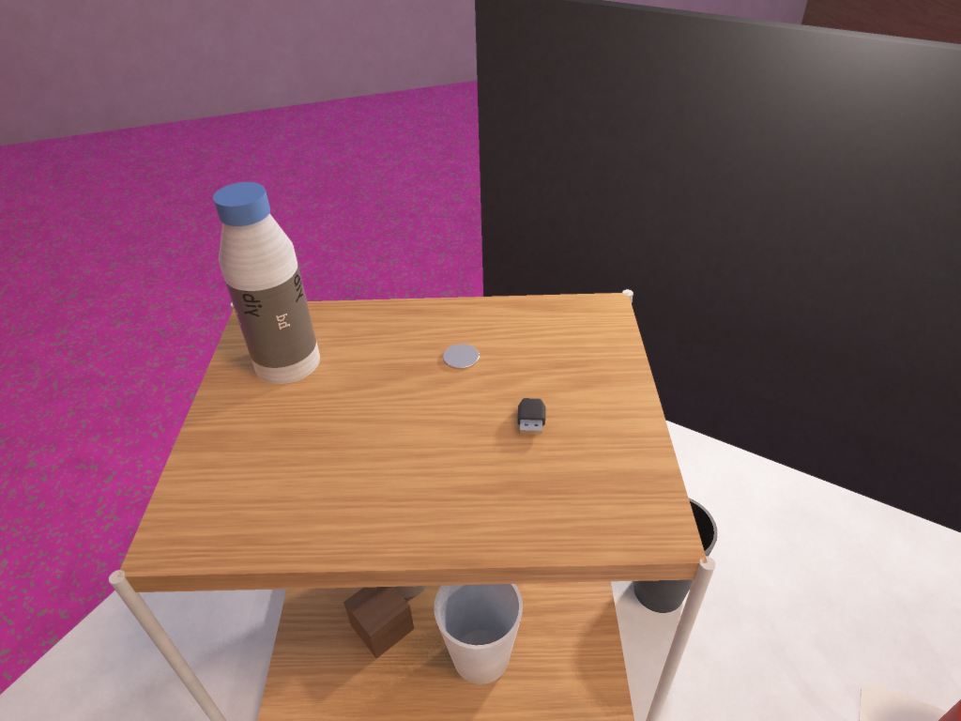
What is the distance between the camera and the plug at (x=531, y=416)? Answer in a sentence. Relative to the camera, the plug at (x=531, y=416) sits at a depth of 42.9 centimetres.
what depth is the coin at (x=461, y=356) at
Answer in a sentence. The image puts the coin at (x=461, y=356) at a depth of 48.4 centimetres.
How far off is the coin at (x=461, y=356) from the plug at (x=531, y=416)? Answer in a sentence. The plug at (x=531, y=416) and the coin at (x=461, y=356) are 8.1 centimetres apart.
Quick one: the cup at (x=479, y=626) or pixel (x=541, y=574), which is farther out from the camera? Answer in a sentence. Of pixel (x=541, y=574) and the cup at (x=479, y=626), the one with the larger depth is the cup at (x=479, y=626).
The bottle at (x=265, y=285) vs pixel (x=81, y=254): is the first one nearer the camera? Yes.
